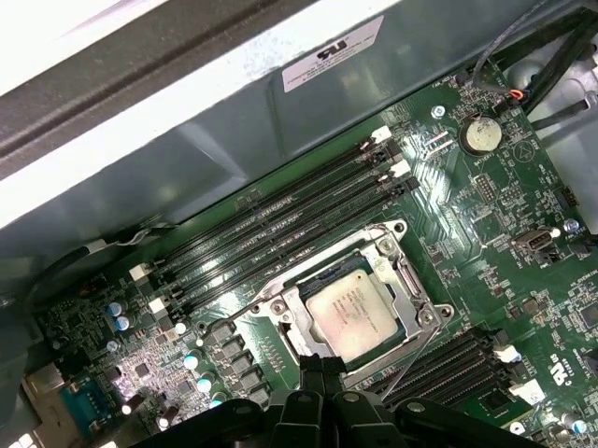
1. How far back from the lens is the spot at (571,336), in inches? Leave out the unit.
8.4
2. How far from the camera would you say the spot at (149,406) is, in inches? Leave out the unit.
8.3
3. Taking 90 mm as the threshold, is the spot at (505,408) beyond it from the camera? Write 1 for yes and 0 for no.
1
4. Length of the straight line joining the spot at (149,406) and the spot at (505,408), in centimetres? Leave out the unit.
19.5
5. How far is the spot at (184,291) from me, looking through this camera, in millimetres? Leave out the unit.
208
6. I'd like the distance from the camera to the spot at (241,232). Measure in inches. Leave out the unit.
8.2
